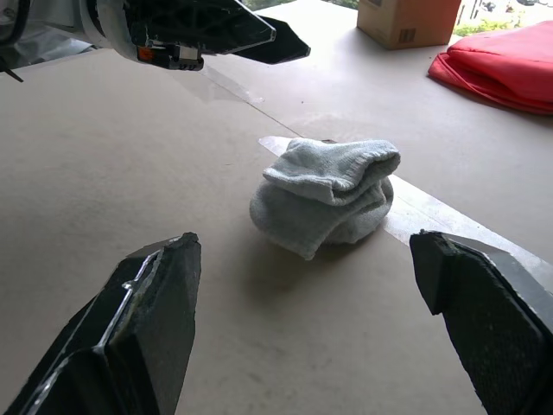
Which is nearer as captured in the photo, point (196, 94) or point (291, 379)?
point (291, 379)

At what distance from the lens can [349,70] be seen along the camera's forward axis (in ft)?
1.488

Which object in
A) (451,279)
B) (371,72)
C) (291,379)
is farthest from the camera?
(371,72)

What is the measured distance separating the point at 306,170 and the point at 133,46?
5.44 inches

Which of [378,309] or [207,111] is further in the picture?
[207,111]

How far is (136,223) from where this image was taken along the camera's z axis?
0.258m

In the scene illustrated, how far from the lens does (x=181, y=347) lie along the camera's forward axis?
0.076 meters

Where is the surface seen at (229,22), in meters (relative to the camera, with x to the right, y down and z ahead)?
(-0.028, -0.104, 0.190)

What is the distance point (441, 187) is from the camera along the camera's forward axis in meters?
0.274

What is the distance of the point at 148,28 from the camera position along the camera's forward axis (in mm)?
198

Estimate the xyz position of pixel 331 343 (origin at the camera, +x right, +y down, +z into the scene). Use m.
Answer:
(0.028, 0.073, 0.180)

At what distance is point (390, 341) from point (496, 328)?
0.121 metres

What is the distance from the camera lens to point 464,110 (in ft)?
1.213

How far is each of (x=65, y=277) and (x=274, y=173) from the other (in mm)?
157

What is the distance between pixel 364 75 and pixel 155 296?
443mm

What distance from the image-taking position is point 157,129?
36.8 cm

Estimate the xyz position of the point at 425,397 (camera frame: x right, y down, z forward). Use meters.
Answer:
(0.068, 0.088, 0.155)

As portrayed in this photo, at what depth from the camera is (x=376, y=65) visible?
46.9 cm

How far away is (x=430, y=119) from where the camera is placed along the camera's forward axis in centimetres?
35.7

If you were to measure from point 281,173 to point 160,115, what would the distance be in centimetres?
23.1

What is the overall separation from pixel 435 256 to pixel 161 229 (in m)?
0.208

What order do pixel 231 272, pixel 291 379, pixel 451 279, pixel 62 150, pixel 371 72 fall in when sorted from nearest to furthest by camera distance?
1. pixel 451 279
2. pixel 291 379
3. pixel 231 272
4. pixel 62 150
5. pixel 371 72

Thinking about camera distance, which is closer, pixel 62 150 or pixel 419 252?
pixel 419 252
